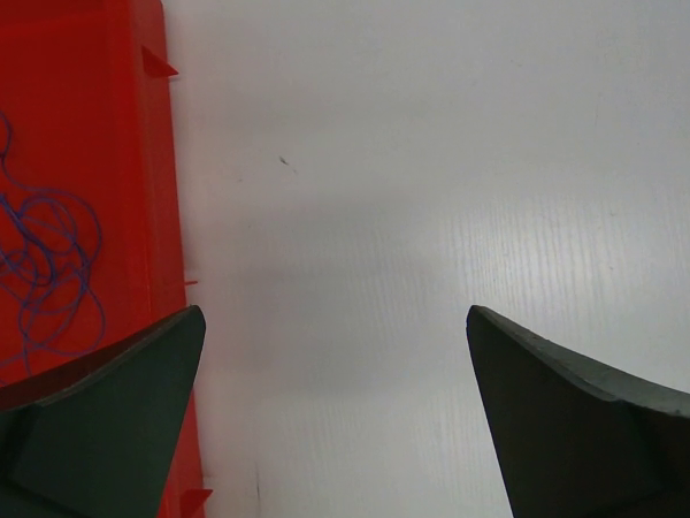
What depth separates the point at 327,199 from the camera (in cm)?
30.6

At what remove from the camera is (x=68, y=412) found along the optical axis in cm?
7.5

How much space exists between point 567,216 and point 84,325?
343 millimetres

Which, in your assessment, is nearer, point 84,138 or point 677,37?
point 677,37

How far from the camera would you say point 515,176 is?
290 millimetres

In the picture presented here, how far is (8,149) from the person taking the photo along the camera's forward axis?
33.5cm

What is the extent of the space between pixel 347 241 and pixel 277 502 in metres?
0.189

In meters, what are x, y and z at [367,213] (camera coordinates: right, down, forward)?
(0.015, -0.030, 0.303)

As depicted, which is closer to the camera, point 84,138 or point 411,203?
point 411,203

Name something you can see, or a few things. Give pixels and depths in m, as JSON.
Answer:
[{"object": "table", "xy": [428, 154], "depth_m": 0.297}, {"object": "tray", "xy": [73, 120], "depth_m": 0.328}]

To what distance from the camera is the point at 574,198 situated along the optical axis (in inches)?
11.23

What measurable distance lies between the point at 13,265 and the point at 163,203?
0.143m

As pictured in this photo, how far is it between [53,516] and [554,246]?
0.285 m

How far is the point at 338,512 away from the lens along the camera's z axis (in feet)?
1.005

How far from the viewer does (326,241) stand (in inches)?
12.07

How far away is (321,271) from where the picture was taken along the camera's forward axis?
1.007ft

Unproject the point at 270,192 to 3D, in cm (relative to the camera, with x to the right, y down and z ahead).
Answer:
(-5.1, -4.6, 31.2)
